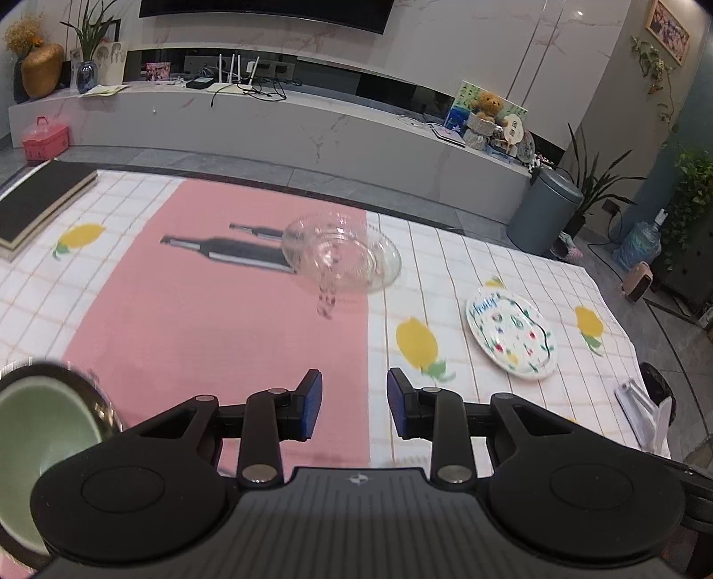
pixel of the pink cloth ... column 214, row 321
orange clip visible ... No
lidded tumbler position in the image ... No lidded tumbler in view
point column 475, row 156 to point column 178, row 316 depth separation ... 107.0 centimetres
